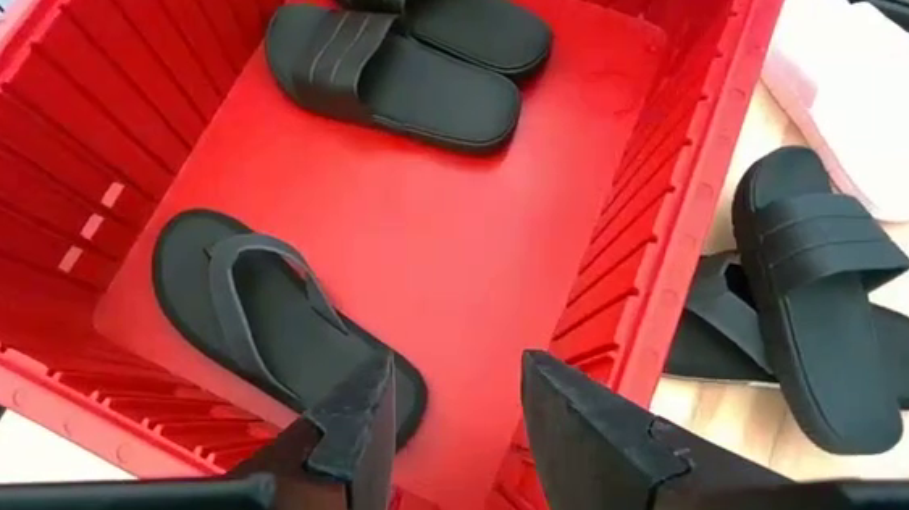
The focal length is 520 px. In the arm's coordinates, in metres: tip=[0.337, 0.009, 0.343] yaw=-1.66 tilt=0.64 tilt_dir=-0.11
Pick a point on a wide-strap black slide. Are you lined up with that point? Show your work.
Wide-strap black slide: at (821, 255)
Going straight down, the gripper lands at: (420, 417)
Gap right in the picture ≈ 0.282 m
Gap up in the picture ≈ 0.107 m
Picture right, in the arm's axes = (cos(yaw), sin(yaw)) = (cos(-1.66), sin(-1.66)) = (-0.089, -0.996)
Picture up, in the arm's axes = (-sin(yaw), cos(yaw)) = (0.996, -0.089)
Move = gap right * picture right + gap up * picture up = 0.282 * (-0.089, -0.996) + 0.107 * (0.996, -0.089) = (0.081, -0.290) m
Target = tip + move = (0.337, 0.009) + (0.081, -0.290) = (0.418, -0.281) m
Distance to move = sqrt(0.081^2 + (-0.290)^2) = 0.301 m
Lined up (within 0.02 m)? 0.301 >= 0.02, so no
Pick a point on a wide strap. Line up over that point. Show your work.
Wide strap: at (351, 34)
Going straight down, the gripper lands at: (420, 417)
Gap right in the picture ≈ -0.063 m
Gap up in the picture ≈ 0.338 m
Picture right, in the arm's axes = (cos(yaw), sin(yaw)) = (cos(-1.66), sin(-1.66)) = (-0.089, -0.996)
Picture up, in the arm's axes = (-sin(yaw), cos(yaw)) = (0.996, -0.089)
Move = gap right * picture right + gap up * picture up = -0.063 * (-0.089, -0.996) + 0.338 * (0.996, -0.089) = (0.342, 0.033) m
Target = tip + move = (0.337, 0.009) + (0.342, 0.033) = (0.679, 0.042) m
Distance to move = sqrt(0.342^2 + 0.033^2) = 0.344 m
Lined up before moving (within 0.02 m)? 0.344 >= 0.02, so no
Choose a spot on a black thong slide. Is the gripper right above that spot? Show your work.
Black thong slide: at (242, 302)
Going straight down, the gripper lands at: (420, 417)
Gap right in the picture ≈ -0.150 m
Gap up in the picture ≈ 0.093 m
Picture right, in the arm's axes = (cos(yaw), sin(yaw)) = (cos(-1.66), sin(-1.66)) = (-0.089, -0.996)
Picture up, in the arm's axes = (-sin(yaw), cos(yaw)) = (0.996, -0.089)
Move = gap right * picture right + gap up * picture up = -0.150 * (-0.089, -0.996) + 0.093 * (0.996, -0.089) = (0.106, 0.141) m
Target = tip + move = (0.337, 0.009) + (0.106, 0.141) = (0.443, 0.150) m
Distance to move = sqrt(0.106^2 + 0.141^2) = 0.176 m
Lined up (within 0.02 m)? 0.176 >= 0.02, so no
